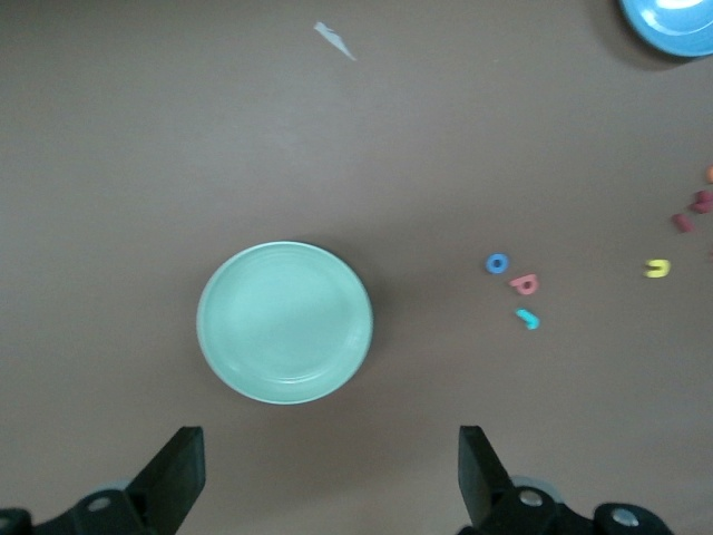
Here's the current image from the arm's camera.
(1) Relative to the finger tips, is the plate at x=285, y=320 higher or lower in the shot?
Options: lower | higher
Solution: higher
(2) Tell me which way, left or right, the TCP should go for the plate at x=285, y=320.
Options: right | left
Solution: left
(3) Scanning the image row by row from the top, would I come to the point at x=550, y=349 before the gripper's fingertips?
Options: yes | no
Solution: yes
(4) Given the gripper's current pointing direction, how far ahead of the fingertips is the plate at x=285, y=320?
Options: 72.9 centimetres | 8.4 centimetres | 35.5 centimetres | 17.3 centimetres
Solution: 35.5 centimetres
